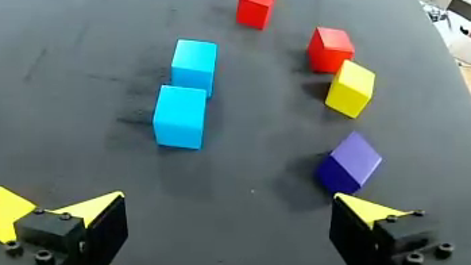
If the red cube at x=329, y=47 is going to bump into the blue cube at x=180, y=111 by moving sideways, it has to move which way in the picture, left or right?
left
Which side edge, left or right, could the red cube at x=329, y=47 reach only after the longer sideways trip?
left
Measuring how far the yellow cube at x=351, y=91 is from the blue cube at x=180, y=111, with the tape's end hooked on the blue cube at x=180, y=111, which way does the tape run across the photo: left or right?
right
